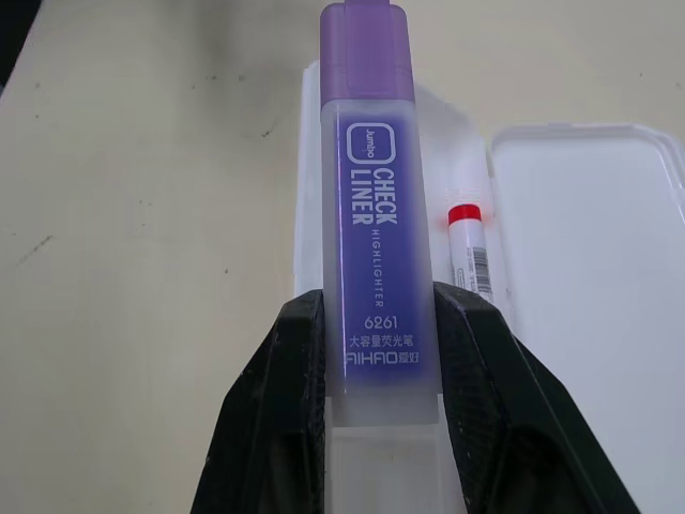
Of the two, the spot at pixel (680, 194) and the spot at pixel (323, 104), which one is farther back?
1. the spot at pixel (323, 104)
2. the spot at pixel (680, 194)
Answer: 2.
